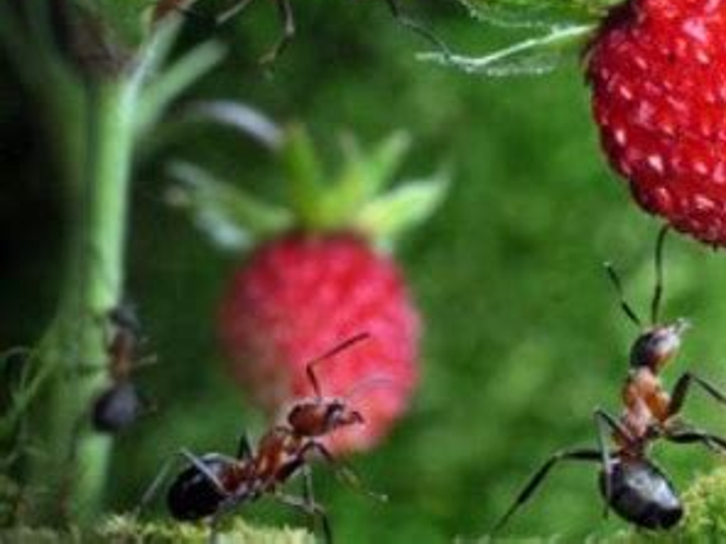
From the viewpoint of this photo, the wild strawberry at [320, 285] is 19.2 cm away.
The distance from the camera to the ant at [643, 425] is 14.3 cm.
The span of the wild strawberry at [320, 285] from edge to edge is 0.9 cm.
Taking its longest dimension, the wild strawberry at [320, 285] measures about 1.5 cm.
